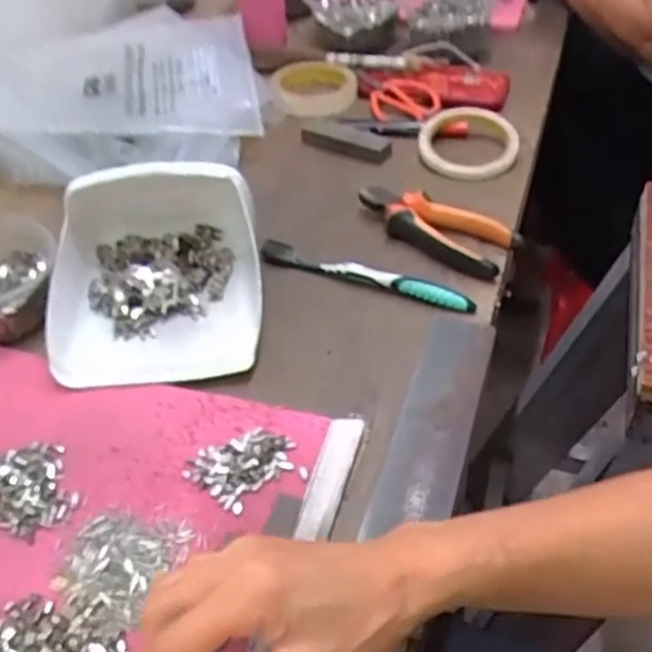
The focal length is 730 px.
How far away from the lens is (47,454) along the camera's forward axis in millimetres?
464

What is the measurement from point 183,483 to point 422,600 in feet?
0.613

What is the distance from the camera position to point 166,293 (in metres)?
0.566

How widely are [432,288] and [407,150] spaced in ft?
0.799

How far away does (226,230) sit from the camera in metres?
0.631

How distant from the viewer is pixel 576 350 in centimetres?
87.6

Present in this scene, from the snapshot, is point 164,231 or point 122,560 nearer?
point 122,560

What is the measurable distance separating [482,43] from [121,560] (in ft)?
2.532

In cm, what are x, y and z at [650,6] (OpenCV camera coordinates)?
(42.4, -41.7, 95.0)

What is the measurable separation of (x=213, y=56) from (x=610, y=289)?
524 mm

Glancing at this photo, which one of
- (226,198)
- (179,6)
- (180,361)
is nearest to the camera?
(180,361)

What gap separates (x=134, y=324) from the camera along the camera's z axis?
554mm

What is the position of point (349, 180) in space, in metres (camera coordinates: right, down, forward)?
(0.024, -0.146, 0.736)

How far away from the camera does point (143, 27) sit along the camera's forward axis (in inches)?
33.82

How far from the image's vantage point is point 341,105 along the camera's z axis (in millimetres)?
830

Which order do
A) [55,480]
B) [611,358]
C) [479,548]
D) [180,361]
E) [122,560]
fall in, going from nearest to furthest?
[479,548] → [122,560] → [55,480] → [180,361] → [611,358]

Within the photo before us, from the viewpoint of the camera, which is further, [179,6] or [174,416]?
[179,6]

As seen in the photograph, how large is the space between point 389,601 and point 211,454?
0.611ft

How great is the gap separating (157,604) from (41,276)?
318 millimetres

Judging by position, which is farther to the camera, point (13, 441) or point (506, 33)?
point (506, 33)

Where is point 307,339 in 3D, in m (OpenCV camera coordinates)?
(-0.014, 0.011, 0.555)

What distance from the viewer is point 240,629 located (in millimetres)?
294

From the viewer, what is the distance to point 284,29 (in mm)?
959
